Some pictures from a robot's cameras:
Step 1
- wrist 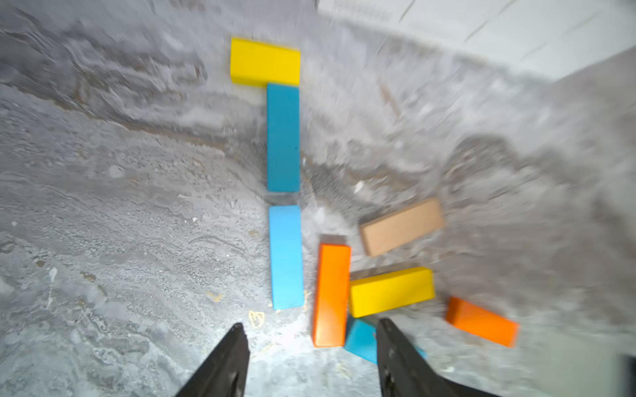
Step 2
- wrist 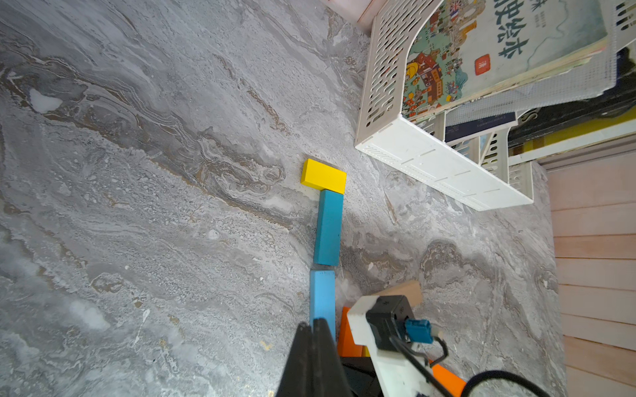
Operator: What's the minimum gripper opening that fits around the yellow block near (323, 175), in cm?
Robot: 3.3
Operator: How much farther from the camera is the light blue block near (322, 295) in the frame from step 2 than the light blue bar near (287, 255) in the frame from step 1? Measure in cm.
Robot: 7.0
